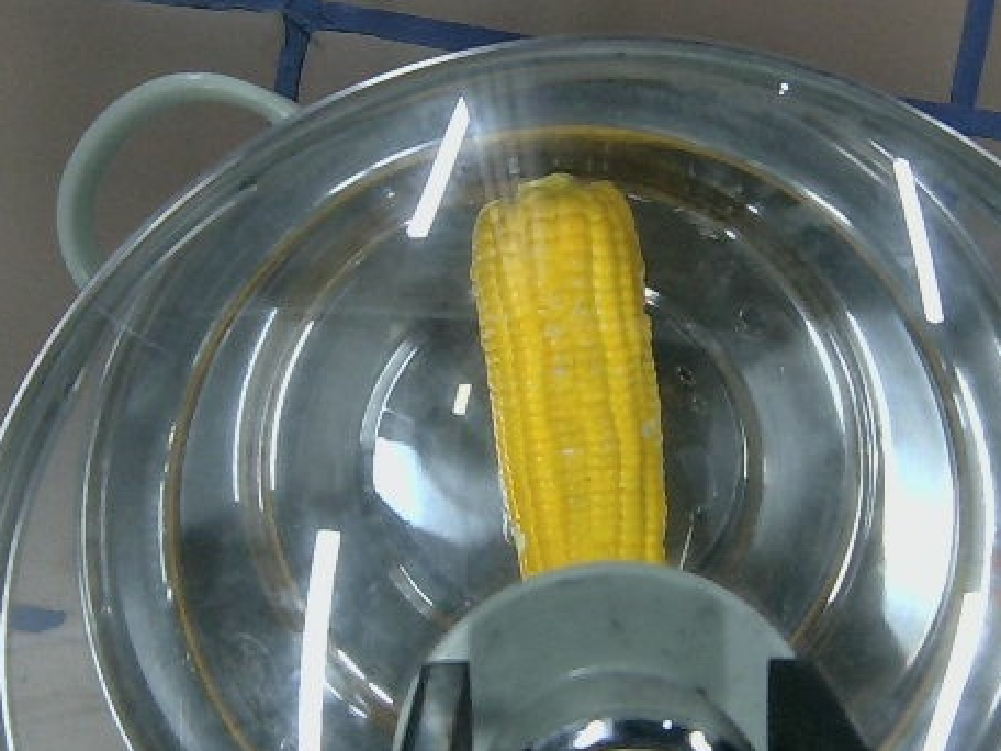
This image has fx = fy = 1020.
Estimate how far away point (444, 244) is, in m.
0.267
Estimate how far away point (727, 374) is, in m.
0.286
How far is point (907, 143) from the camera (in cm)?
20.2
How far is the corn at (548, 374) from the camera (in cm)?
28.6
